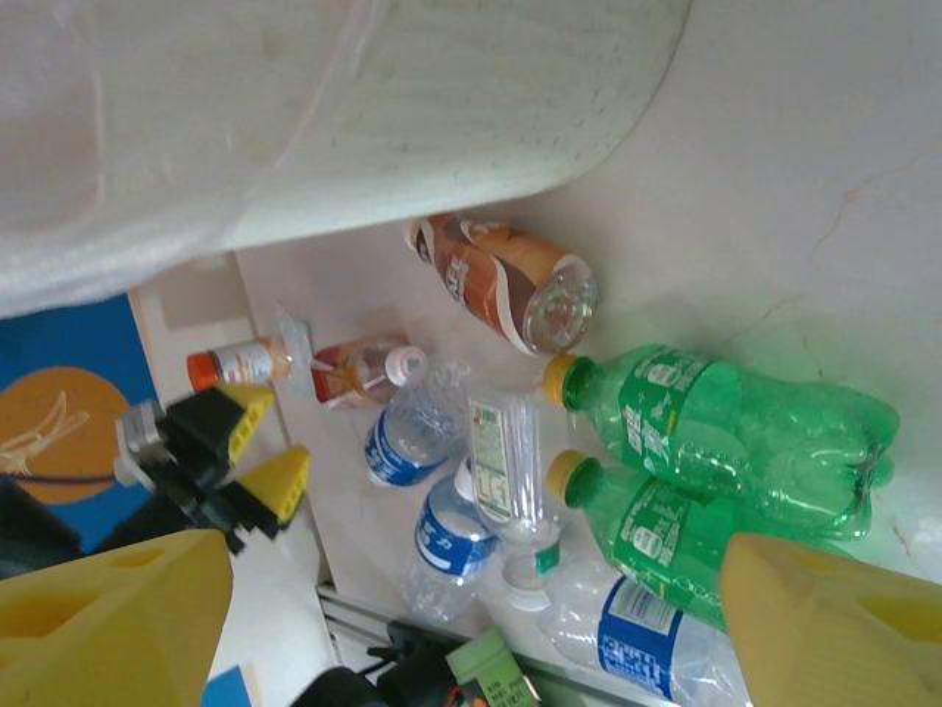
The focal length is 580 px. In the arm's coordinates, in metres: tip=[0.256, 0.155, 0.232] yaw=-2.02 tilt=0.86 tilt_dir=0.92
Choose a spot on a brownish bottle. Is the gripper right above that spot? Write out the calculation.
Brownish bottle: at (501, 280)
Spot straight below the gripper: (887, 327)
Gap right in the picture ≈ -0.162 m
Gap up in the picture ≈ 0.002 m
Picture right, in the arm's axes = (cos(yaw), sin(yaw)) = (cos(-2.02), sin(-2.02)) = (-0.434, -0.901)
Picture up, in the arm's axes = (-sin(yaw), cos(yaw)) = (0.901, -0.434)
Move = gap right · picture right + gap up · picture up = -0.162 · (-0.434, -0.901) + 0.002 · (0.901, -0.434) = (0.072, 0.145) m
Goal = tip + move = (0.256, 0.155) + (0.072, 0.145) = (0.328, 0.300) m
Length of the move = √(0.072² + 0.145²) = 0.162 m
Lined up (within 0.02 m)? 0.162 ≥ 0.02, so no
